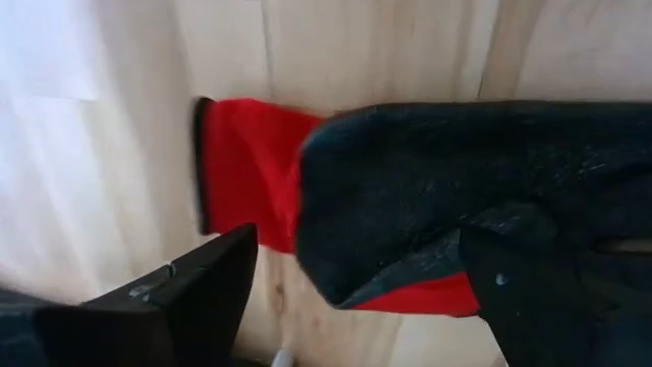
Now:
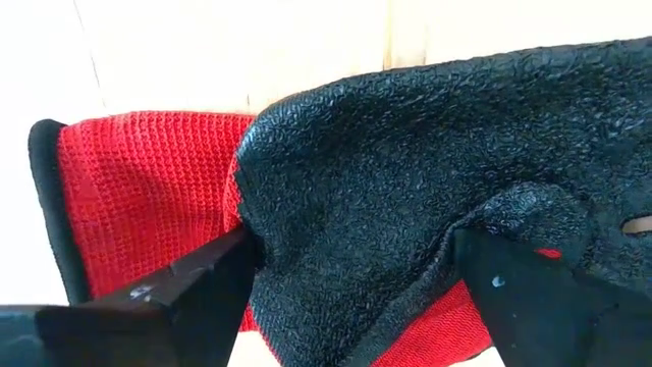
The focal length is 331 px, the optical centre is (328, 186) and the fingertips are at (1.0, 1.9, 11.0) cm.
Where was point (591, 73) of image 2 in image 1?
[559, 124]
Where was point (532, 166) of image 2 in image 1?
[519, 186]
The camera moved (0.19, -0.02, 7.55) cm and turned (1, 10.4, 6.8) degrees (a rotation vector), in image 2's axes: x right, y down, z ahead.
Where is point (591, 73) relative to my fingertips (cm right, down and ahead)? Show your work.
In image 1: (559, 124)
Lens distortion: small
Corrected for the turn = (559, 124) rotated by (-1, -10.4, -6.8) degrees = (471, 115)
Disparity in x = 471 - 591 = -120 px
Pixels from centre = 471 - 328 = 143 px
Depth = (focal length · move right - pixels from centre · move ahead) / disparity = (331 · 0.19 - 143 · 7.55) / (-120) = (62.89 - 1079.65) / (-120) = -1016.76 / (-120) = 8.5 cm
Right of the camera = (x - centre x) · depth / focal length = (591 - 328) · 8.5 / 331 = 6.8 cm
Down from the camera = (y - centre y) · depth / focal length = (73 - 186) · 8.5 / 331 = -2.9 cm
Offset = (right, down, depth) - fingertips = (6.8, -2.9, 8.5) - (1.0, 1.9, 11.0) = (5.8, -4.8, -2.5) cm
Between the fingers? no
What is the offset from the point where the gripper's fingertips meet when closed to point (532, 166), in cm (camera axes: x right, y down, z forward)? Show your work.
In image 1: (519, 186)
Lens distortion: small
Corrected for the turn = (519, 186) rotated by (-1, -10.4, -6.8) degrees = (445, 174)
Disparity in x = 445 - 532 = -87 px
Pixels from centre = 445 - 328 = 117 px
Depth = (focal length · move right - pixels from centre · move ahead) / disparity = (331 · 0.19 - 117 · 7.55) / (-87) = (62.89 - 883.35) / (-87) = -820.46 / (-87) = 9.4 cm
Right of the camera = (x - centre x) · depth / focal length = (532 - 328) · 9.4 / 331 = 5.8 cm
Down from the camera = (y - centre y) · depth / focal length = (166 - 186) · 9.4 / 331 = -0.6 cm
Offset = (right, down, depth) - fingertips = (5.8, -0.6, 9.4) - (1.0, 1.9, 11.0) = (4.8, -2.5, -1.6) cm
Between the fingers? no
